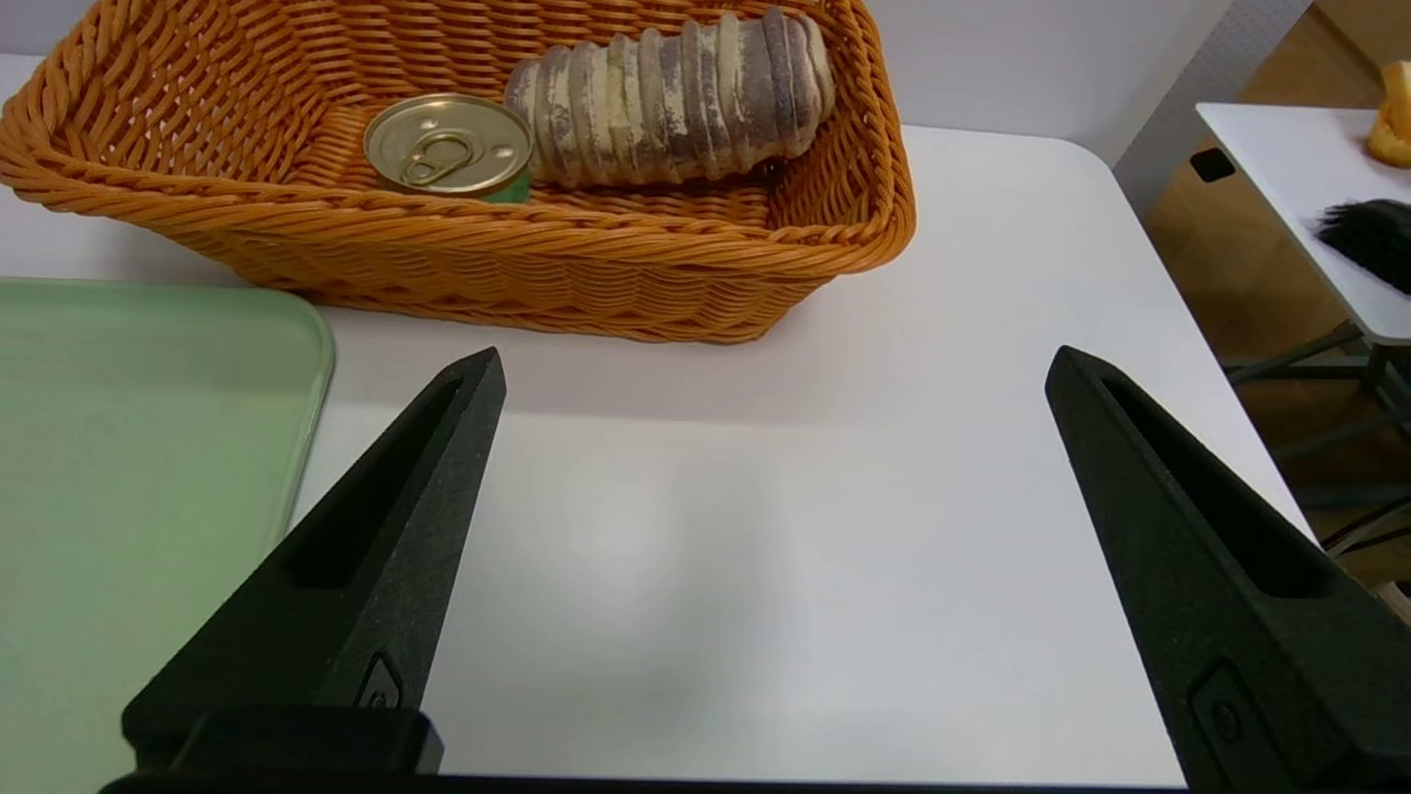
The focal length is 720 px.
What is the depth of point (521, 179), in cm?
30.4
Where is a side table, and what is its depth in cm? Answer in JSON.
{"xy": [1301, 167], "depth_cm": 92.2}
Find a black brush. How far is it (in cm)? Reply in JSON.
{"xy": [1368, 233], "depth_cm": 80.5}
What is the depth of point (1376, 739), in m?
0.06
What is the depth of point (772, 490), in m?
0.29
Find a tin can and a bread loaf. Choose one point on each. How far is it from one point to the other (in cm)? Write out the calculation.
Tin can: at (447, 145), depth ~ 30.3 cm
Bread loaf: at (671, 99), depth ~ 31.0 cm
Difference across the image ~ 9.7 cm
Depth difference = 31.0 - 30.3 = 0.7 cm
Total distance = sqrt(difference across the image**2 + depth difference**2) = sqrt(9.7**2 + 0.7**2) = 9.7 cm
